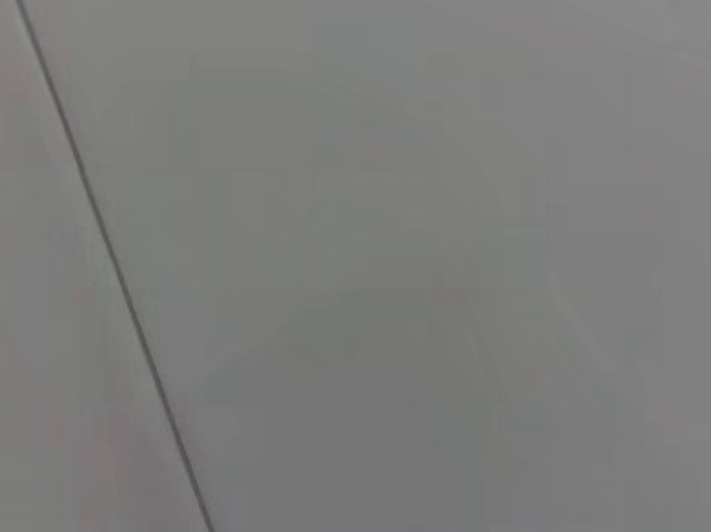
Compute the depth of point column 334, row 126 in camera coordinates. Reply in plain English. Around 36.4 centimetres.
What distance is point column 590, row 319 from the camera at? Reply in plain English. Around 33.3 centimetres.
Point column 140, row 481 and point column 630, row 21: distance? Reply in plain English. About 21.4 centimetres apart.
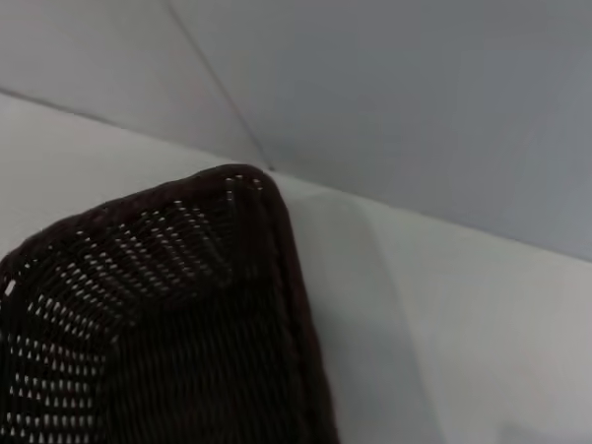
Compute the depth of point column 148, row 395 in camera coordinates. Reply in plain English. Around 44.9 centimetres.
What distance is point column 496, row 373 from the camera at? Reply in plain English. Around 38.4 centimetres.
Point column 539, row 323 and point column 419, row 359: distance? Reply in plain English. About 8.1 centimetres apart.
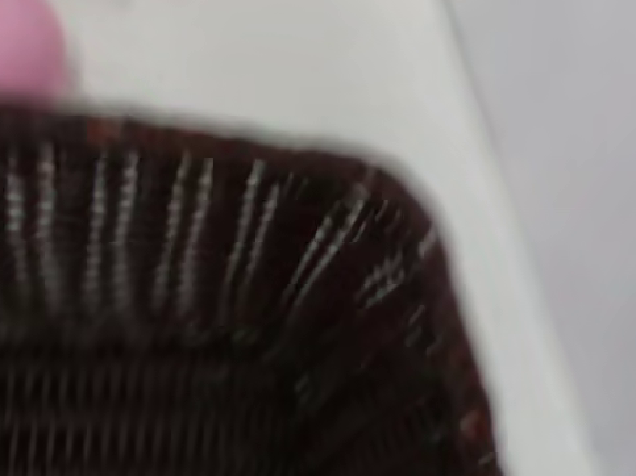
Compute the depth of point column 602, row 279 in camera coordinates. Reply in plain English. Around 36.6 centimetres.
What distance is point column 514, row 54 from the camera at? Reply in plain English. Around 43.7 centimetres.
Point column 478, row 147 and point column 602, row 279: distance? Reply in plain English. About 11.2 centimetres apart.
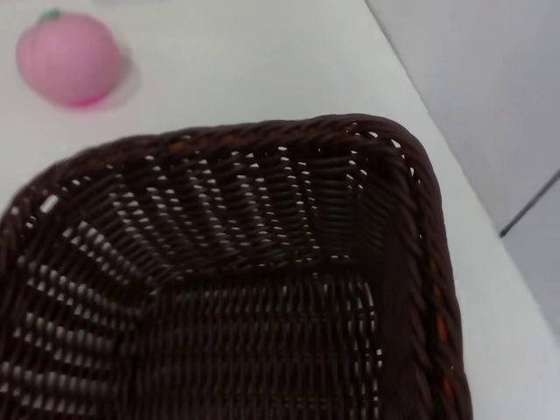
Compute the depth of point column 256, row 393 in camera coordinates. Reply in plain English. Around 31.3 centimetres.
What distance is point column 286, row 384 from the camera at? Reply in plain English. Around 31.6 centimetres.
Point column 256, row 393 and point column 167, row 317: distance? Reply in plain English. About 7.6 centimetres apart.
